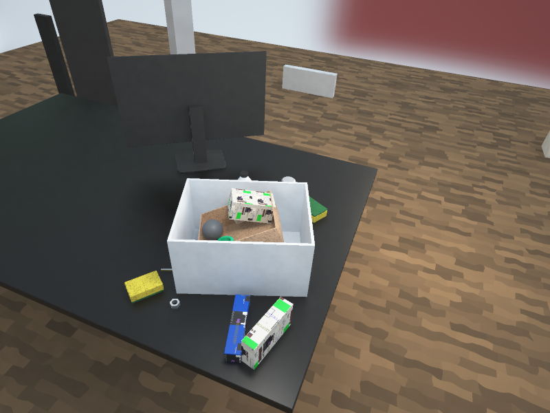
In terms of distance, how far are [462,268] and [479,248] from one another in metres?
0.240

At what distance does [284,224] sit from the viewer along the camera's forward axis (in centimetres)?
136.4

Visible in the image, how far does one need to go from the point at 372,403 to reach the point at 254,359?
845 mm

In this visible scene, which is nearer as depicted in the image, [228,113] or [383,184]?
[228,113]

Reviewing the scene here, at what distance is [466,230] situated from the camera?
2392 millimetres

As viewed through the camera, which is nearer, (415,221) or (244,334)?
(244,334)

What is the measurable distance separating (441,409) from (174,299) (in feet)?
3.881

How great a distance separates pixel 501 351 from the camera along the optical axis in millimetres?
1734

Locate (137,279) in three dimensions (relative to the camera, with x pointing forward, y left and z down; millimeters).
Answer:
(1142, 419, 221)

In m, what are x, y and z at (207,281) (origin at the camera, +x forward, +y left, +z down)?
(1.113, 0.201, 0.221)

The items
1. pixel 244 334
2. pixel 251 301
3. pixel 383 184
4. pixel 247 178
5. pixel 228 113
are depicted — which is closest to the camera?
pixel 244 334

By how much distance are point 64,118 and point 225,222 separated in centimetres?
132.9

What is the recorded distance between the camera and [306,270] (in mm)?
1084

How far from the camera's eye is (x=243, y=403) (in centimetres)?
150.1

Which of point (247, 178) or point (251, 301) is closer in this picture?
point (251, 301)

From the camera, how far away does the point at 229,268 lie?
107.9 cm

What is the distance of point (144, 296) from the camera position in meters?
1.119

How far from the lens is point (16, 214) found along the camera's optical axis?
1.397 m

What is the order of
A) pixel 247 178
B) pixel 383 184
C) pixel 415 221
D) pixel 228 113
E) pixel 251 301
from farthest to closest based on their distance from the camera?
pixel 383 184
pixel 415 221
pixel 228 113
pixel 247 178
pixel 251 301

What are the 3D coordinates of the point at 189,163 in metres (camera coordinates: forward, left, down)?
(1.705, 0.389, -0.195)

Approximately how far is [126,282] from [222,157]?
2.640ft

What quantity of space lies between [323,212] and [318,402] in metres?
0.772

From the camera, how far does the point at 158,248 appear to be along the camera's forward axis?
4.237 ft
